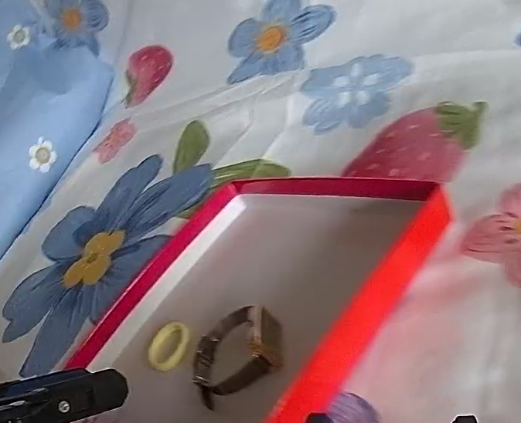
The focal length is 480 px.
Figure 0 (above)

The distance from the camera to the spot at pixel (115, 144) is 65.6cm.
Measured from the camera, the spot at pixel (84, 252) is 50.2cm away.
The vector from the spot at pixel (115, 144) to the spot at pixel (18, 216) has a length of 17.9cm.
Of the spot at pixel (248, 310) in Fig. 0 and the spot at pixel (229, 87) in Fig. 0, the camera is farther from the spot at pixel (229, 87) in Fig. 0.
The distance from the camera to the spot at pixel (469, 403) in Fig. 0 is 17.3cm.
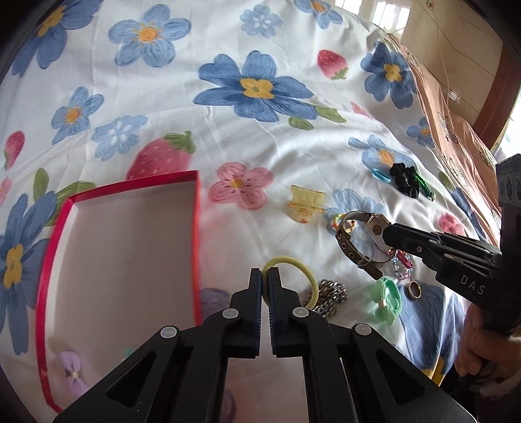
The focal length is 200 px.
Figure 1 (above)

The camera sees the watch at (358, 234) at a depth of 22.5cm.
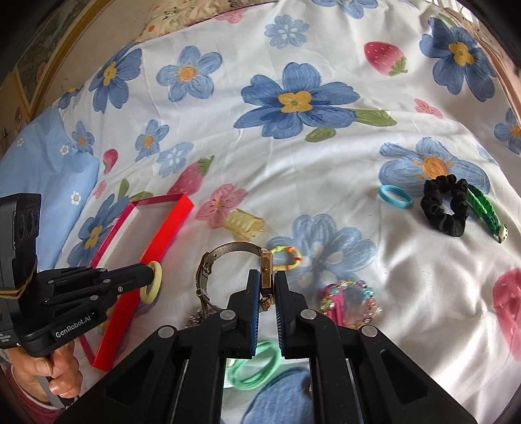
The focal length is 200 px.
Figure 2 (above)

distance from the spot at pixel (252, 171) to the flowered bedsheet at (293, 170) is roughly 6.5cm
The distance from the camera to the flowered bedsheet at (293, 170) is 26.0cm.
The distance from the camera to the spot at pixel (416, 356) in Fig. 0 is 20.6cm.
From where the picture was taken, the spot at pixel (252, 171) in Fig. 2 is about 29.2cm away.
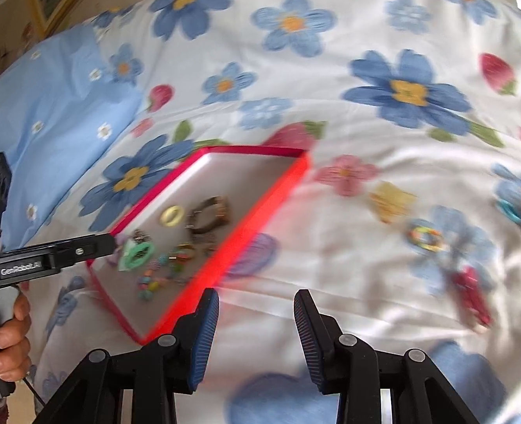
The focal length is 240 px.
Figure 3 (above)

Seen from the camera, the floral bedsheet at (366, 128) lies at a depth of 34.3cm.
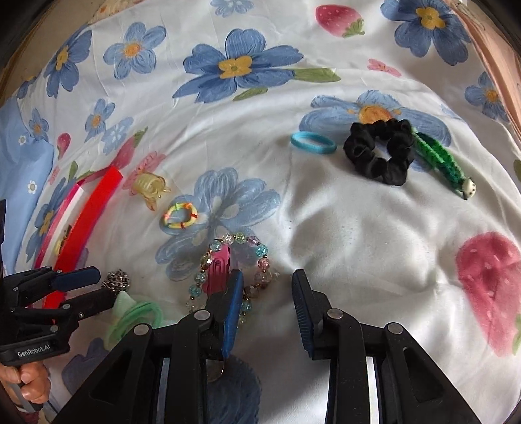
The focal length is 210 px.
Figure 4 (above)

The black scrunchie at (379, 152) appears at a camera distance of 14.6cm.
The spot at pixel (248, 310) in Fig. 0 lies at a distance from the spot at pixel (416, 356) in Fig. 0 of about 11.3cm.
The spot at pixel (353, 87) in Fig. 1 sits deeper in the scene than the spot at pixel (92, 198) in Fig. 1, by 29.2cm.
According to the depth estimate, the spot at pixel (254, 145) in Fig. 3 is 35.7cm from the camera.
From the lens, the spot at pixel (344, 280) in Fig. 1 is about 18.7cm away.
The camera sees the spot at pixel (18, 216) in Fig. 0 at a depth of 64.8cm.
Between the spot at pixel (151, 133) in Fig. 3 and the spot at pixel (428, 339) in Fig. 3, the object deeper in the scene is the spot at pixel (151, 133) in Fig. 3.
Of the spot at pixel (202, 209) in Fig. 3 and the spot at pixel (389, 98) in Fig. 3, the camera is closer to the spot at pixel (202, 209) in Fig. 3.
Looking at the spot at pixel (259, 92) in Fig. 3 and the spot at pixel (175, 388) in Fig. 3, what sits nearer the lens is the spot at pixel (175, 388) in Fig. 3.
